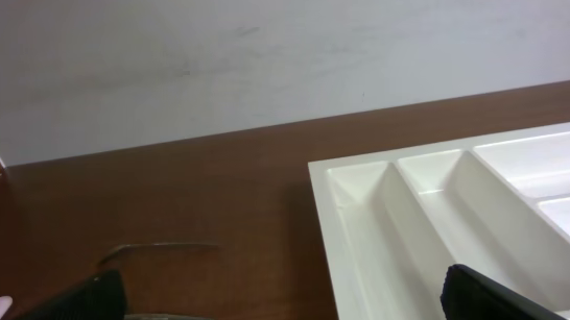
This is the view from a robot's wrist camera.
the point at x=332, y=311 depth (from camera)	0.283 m
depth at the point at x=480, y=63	0.586 m
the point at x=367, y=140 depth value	0.527 m
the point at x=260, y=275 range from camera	0.327 m
